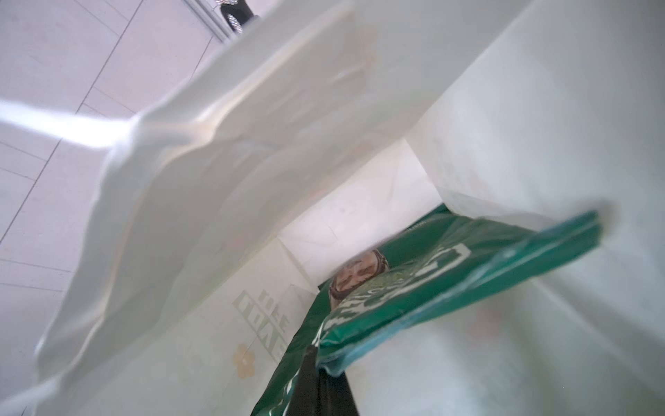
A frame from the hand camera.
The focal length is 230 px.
Is the spot at pixel <54, 124> less than 1 metre away from where the picture was taken?
Answer: yes
Is the spot at pixel <63, 90> less than 0.3 metres away from where the picture was taken?
Answer: no
Is the spot at pixel <53, 53> less than 1 metre away from where the picture was taken?
Answer: yes
Is the spot at pixel <81, 145> less than 0.8 metres away from where the picture was taken?
Answer: yes
Is the spot at pixel <46, 235> less than 0.2 metres away from where the picture was taken?
Answer: no
